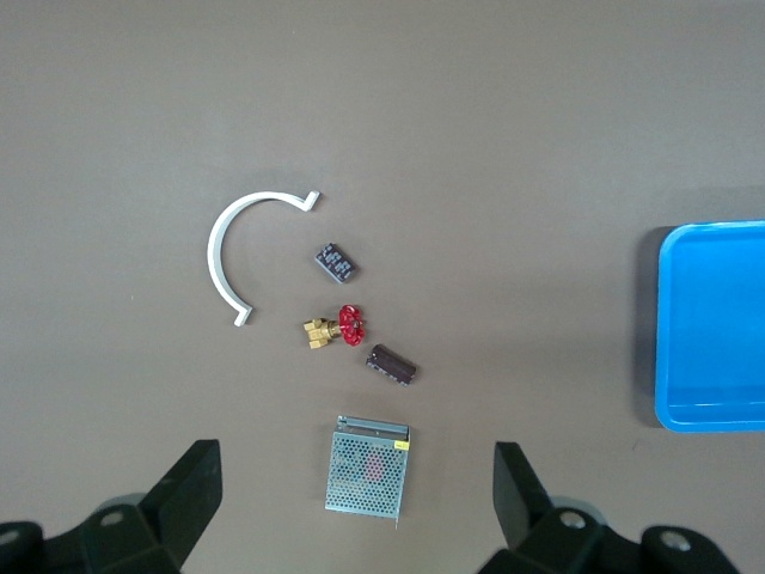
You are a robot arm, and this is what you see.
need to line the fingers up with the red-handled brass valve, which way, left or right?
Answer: left
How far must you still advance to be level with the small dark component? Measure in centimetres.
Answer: 41.9 centimeters
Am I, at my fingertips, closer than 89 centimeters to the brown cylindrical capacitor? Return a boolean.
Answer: true
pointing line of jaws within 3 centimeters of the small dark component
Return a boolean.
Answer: false
